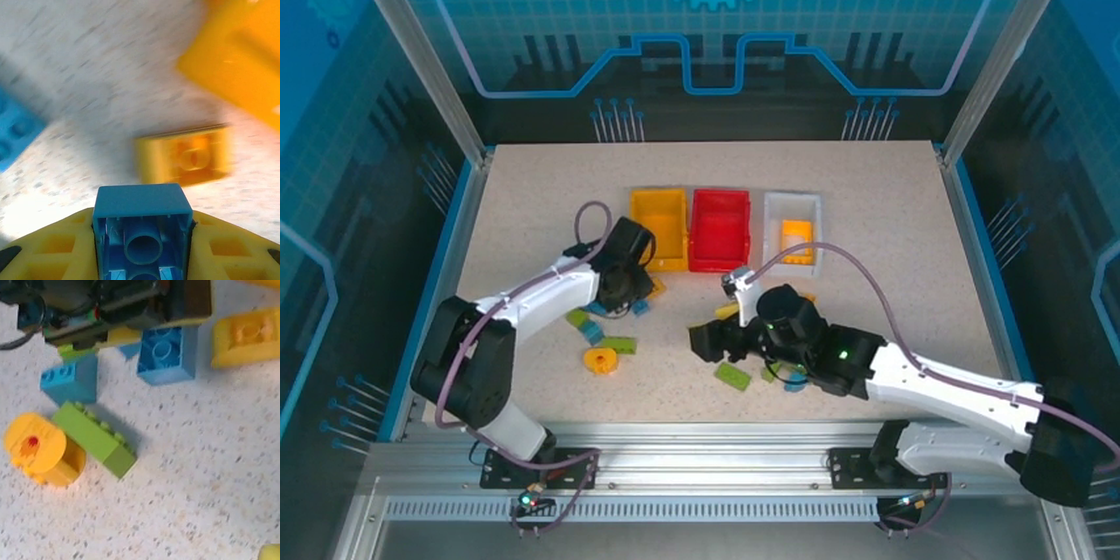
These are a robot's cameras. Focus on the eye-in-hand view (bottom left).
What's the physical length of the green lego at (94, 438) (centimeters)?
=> 7.0
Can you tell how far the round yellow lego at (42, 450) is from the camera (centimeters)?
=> 34.0
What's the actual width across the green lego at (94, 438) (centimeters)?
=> 2.5
